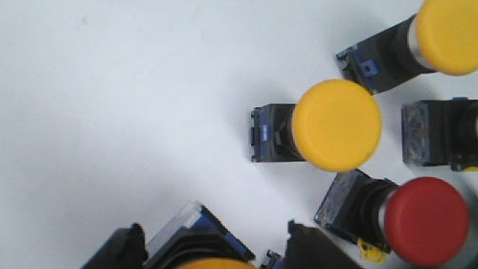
When the wrist drifts left in the image from above the red button at 426,225, is it going away from or toward the yellow button at 337,115?
[a] away from [b] toward
b
Suppose you trimmed away the left half of the picture. Would most of the red button at 426,225 remain?
[a] yes [b] no
a
